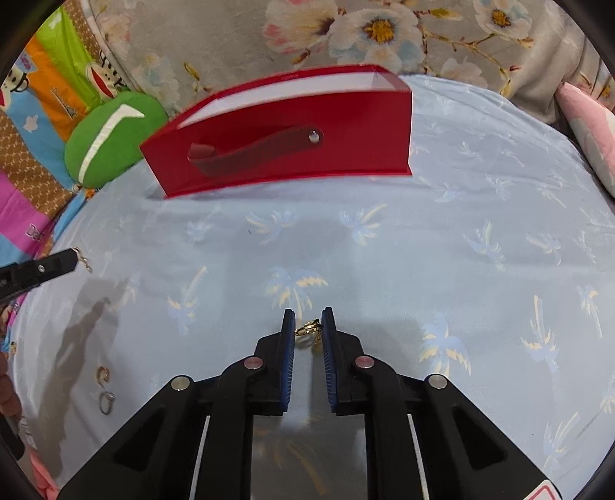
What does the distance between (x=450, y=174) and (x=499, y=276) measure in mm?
137

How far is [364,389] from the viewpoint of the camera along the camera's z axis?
0.07 m

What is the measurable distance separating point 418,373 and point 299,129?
0.22 metres

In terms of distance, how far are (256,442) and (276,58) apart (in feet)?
2.16

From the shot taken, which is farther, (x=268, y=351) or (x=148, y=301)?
(x=148, y=301)

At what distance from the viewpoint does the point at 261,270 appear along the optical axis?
175 mm

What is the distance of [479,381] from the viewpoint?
0.10 m

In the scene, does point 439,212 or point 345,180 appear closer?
point 439,212

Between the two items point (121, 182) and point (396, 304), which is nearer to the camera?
point (396, 304)

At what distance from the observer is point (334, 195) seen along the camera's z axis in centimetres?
21.9

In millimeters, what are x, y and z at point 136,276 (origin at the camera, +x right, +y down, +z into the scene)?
(-178, 19, 198)

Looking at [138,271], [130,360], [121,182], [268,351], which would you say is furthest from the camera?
[121,182]

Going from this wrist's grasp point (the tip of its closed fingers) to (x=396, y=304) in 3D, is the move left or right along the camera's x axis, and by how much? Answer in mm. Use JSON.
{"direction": "right", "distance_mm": 53}

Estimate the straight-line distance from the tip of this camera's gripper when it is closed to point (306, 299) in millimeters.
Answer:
26

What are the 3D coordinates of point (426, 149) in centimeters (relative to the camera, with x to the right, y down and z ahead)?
(15.2, -14.0, 25.7)

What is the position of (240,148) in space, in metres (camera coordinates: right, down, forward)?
(-0.073, -0.117, 0.228)

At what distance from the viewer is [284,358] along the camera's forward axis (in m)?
0.08

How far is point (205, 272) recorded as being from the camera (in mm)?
184

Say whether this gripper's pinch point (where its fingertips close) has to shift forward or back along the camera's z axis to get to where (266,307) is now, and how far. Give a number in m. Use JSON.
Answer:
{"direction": "forward", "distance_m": 0.025}

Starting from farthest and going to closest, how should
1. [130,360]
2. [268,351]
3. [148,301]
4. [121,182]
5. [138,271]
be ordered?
[121,182] > [138,271] > [148,301] > [130,360] > [268,351]

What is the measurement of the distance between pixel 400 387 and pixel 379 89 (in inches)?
8.50

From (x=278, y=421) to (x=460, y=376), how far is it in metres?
0.10

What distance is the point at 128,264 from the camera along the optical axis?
0.704 ft

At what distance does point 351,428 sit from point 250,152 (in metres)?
0.23

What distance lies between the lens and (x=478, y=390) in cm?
9.2

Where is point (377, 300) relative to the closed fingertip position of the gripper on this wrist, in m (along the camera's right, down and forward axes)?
(0.042, -0.010, 0.014)

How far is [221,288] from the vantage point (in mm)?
170
